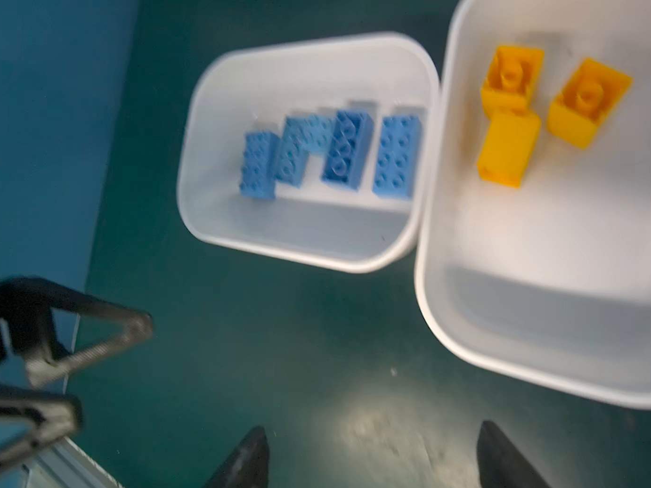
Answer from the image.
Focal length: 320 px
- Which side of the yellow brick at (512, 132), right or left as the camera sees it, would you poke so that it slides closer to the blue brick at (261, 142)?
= right
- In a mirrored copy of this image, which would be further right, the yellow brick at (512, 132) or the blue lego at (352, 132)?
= the blue lego
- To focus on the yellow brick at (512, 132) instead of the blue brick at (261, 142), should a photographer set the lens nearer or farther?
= nearer
